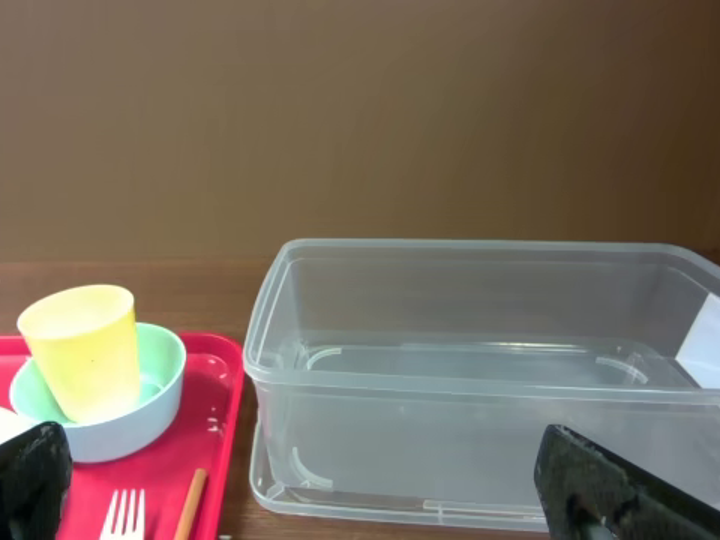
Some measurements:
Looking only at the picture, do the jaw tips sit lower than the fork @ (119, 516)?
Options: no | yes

no

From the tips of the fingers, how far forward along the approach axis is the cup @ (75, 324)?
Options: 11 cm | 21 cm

21 cm

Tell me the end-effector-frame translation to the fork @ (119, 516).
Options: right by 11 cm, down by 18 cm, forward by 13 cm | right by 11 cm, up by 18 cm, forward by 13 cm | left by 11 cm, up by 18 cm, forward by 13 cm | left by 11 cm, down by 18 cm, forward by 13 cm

left by 11 cm, down by 18 cm, forward by 13 cm

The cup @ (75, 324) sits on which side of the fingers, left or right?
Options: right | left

left

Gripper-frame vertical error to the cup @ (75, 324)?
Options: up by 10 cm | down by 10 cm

down by 10 cm

